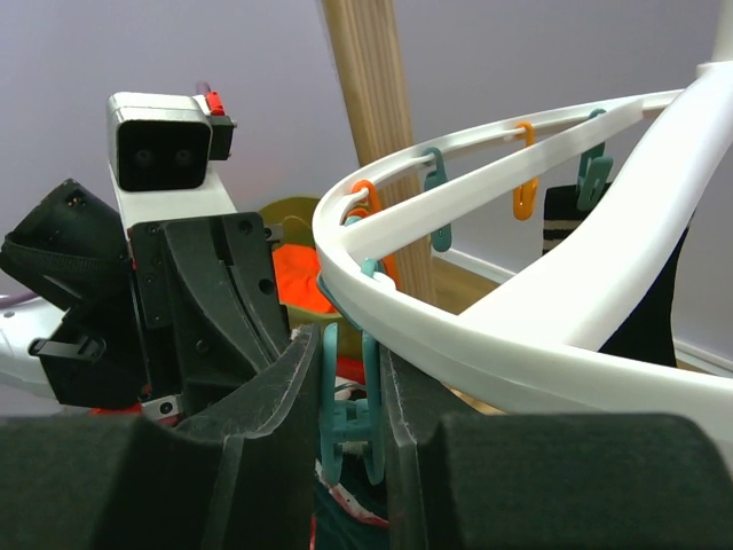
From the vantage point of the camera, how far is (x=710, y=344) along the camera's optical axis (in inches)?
24.58

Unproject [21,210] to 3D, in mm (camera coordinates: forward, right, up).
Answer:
(645, -506, 97)

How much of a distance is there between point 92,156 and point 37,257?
533mm

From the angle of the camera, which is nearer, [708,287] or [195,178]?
[195,178]

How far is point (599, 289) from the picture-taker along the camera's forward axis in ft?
0.32

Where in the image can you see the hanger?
[550, 332]

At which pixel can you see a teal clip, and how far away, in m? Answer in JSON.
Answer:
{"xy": [347, 422], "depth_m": 0.123}

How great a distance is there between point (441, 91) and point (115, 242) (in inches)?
24.80

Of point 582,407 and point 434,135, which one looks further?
point 434,135

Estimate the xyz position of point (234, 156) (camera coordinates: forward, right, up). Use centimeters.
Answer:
(83.7, -25.3, 22.6)

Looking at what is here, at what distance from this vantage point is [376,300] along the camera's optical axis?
10.9 centimetres

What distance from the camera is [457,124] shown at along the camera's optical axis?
765mm

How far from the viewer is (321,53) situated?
0.89 m

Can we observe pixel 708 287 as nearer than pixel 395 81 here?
No

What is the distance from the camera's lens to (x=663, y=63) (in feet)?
1.63

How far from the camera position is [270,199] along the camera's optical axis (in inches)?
36.17

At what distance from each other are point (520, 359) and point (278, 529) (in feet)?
0.16

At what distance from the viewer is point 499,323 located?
91mm

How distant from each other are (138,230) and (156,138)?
4.3cm
